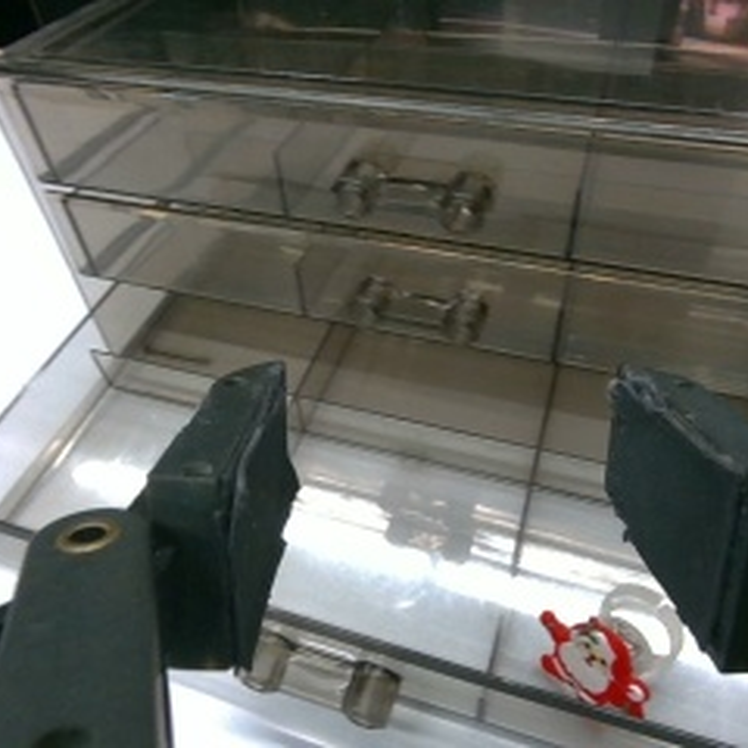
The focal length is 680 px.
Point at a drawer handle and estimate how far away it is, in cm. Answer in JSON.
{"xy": [366, 188], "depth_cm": 15.7}
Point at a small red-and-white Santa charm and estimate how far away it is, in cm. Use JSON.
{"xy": [587, 662], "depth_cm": 14.5}
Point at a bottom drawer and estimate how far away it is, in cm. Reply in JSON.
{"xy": [453, 528], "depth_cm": 18.7}
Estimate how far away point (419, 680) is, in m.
0.141
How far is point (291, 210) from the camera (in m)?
0.170
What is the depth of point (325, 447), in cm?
20.8
